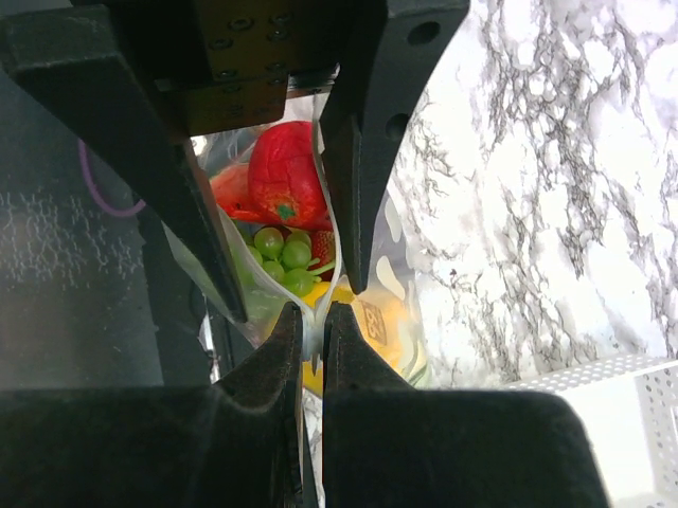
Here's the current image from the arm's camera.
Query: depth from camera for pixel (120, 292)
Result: 47.6 cm
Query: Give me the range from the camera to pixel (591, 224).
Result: 54.2 cm
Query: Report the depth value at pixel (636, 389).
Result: 54.1 cm
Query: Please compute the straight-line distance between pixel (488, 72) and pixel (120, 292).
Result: 52.7 cm
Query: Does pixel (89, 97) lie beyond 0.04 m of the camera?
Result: yes
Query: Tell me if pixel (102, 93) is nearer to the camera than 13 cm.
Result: yes
